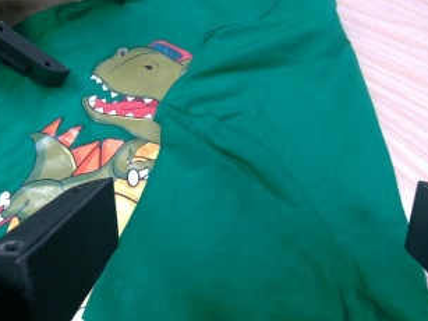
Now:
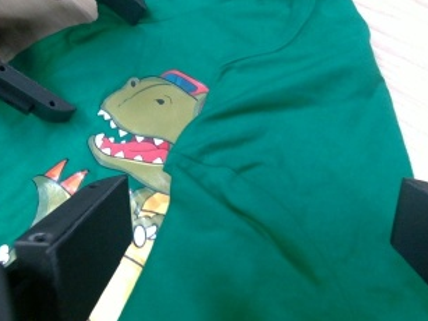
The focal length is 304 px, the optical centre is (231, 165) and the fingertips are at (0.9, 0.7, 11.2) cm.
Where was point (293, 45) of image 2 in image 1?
[269, 15]
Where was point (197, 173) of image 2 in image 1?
[185, 122]
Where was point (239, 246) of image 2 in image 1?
[224, 179]
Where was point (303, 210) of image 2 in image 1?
[281, 148]
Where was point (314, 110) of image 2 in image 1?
[288, 69]
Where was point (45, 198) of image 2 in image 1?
[42, 151]
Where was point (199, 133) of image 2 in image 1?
[185, 89]
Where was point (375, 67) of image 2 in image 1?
[342, 30]
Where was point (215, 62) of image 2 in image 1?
[198, 32]
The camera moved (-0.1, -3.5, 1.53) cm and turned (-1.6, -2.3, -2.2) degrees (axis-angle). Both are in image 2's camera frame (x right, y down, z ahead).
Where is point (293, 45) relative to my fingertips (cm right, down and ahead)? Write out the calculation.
In image 1: (269, 15)
Lens distortion: small
With the camera's turn undone = (269, 15) rotated by (1.6, 2.3, 2.2) degrees = (288, 5)
Disparity in y = 5 − 45 = -40 px
Pixels from centre = 5 − 165 = -160 px
Depth = (focal length × move down − pixels from centre × move ahead) / disparity = (304 × (-3.5) − (-160) × 1.53) / (-40) = (-1064 − (-244.8)) / (-40) = -819.2 / (-40) = 20.5 cm
Right of the camera = (x − centre x) × depth / focal length = (293 − 231) × 20.5 / 304 = 4.2 cm
Down from the camera = (y − centre y) × depth / focal length = (45 − 165) × 20.5 / 304 = -8.1 cm
From the fingertips = (right, down, depth) − fingertips = (4.2, -8.1, 20.5) − (0.9, 0.7, 11.2) = (3.3, -8.8, 9.3) cm
Would closing now pinch that exact spot? no
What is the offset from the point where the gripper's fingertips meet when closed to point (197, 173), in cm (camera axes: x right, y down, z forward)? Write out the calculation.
In image 1: (185, 122)
Lens distortion: small
With the camera's turn undone = (185, 122) rotated by (1.6, 2.3, 2.2) degrees = (199, 112)
Disparity in y = 112 − 173 = -61 px
Pixels from centre = 112 − 165 = -53 px
Depth = (focal length × move down − pixels from centre × move ahead) / disparity = (304 × (-3.5) − (-53) × 1.53) / (-61) = (-1064 − (-81.09)) / (-61) = -982.91 / (-61) = 16.1 cm
Right of the camera = (x − centre x) × depth / focal length = (197 − 231) × 16.1 / 304 = -1.8 cm
Down from the camera = (y − centre y) × depth / focal length = (173 − 165) × 16.1 / 304 = 0.4 cm
From the fingertips = (right, down, depth) − fingertips = (-1.8, 0.4, 16.1) − (0.9, 0.7, 11.2) = (-2.7, -0.3, 4.9) cm
Would closing now pinch that exact spot? no
